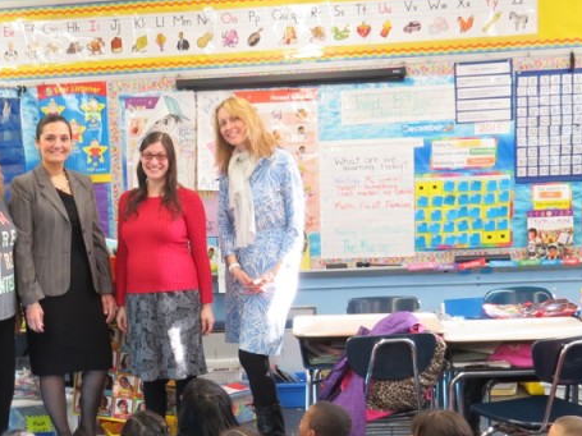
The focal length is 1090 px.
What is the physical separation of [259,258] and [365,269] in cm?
172

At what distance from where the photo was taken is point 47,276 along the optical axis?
4.81 metres

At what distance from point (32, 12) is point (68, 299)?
234 centimetres

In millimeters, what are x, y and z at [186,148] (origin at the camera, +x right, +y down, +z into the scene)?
(-622, -406, 6512)

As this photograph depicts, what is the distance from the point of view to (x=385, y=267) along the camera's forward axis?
654 cm

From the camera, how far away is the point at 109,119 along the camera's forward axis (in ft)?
21.3

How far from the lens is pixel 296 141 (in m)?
6.47

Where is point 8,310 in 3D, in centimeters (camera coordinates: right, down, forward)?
(-120, 39, 456)

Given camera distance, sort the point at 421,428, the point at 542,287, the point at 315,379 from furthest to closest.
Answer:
the point at 542,287 > the point at 315,379 > the point at 421,428

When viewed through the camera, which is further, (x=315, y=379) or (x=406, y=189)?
(x=406, y=189)

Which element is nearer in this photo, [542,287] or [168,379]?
[168,379]

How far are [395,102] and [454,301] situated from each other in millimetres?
1313

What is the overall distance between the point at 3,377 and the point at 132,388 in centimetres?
78

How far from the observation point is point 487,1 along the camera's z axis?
21.3 ft

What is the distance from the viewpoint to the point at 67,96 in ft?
21.3

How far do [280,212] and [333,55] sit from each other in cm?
185

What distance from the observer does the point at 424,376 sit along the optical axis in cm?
437

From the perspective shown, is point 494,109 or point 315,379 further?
point 494,109

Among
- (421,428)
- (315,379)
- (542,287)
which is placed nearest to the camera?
(421,428)

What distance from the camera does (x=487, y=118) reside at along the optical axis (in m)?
6.49

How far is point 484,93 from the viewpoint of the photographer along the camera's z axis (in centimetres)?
648

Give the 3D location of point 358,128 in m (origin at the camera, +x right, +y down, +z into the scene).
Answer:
(0.38, -0.51, 6.49)

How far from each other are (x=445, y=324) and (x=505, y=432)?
2.19 feet
